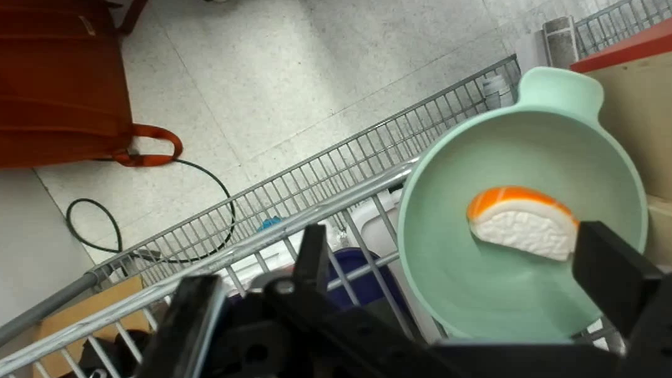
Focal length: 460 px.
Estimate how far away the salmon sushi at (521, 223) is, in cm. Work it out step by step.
True size ≈ 3.3 cm
Edges: (515, 248), (531, 189)
Size in pixels = √((531 − 515)² + (248 − 189)²) = 61 px
Depth = focal length × true size ÷ size in pixels = 460 × 3.3 ÷ 61 = 24.9 cm
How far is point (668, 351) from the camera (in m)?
0.085
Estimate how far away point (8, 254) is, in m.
0.810
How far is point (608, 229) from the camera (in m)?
0.148
